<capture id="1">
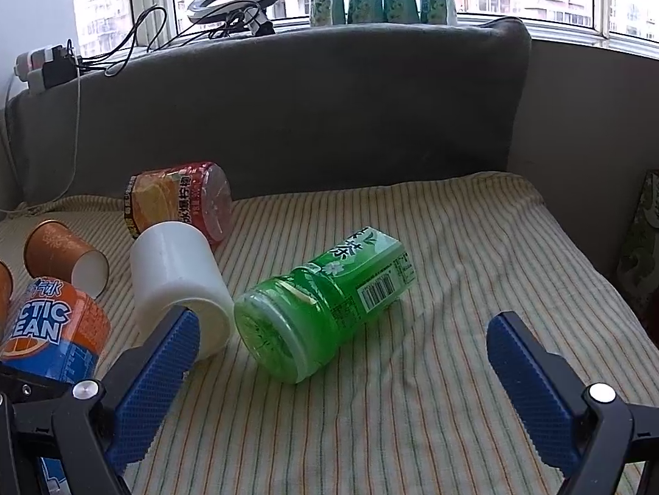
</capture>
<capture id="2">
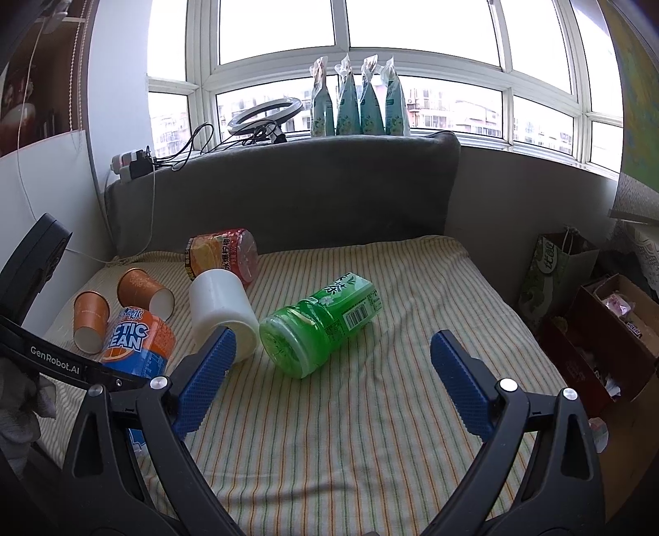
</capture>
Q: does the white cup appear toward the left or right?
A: left
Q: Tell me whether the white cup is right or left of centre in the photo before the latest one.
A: left
